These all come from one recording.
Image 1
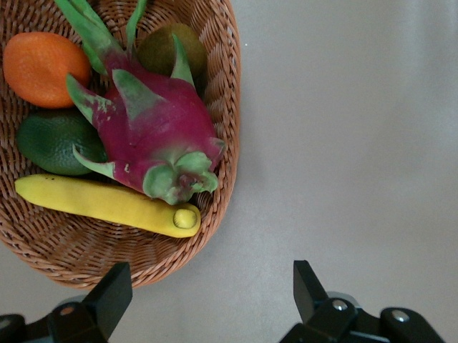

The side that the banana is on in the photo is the left.
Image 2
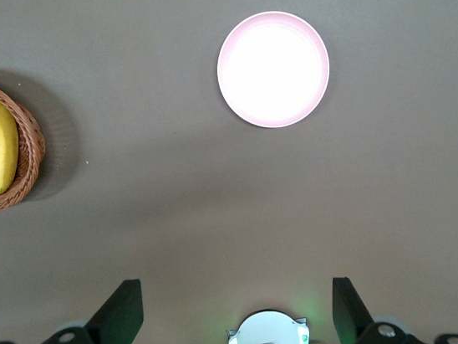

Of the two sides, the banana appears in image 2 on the left.
